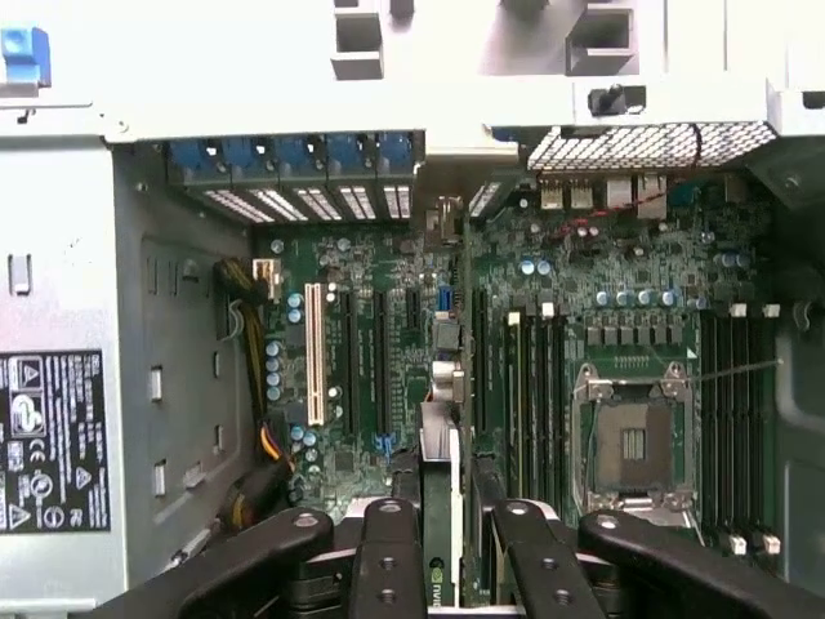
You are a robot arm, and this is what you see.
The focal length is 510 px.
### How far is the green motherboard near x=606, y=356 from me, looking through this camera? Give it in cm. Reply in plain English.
The range from the camera to the green motherboard near x=606, y=356 is 32 centimeters.

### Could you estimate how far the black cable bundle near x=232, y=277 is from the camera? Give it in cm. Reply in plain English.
The camera depth at the black cable bundle near x=232, y=277 is 25 centimeters.

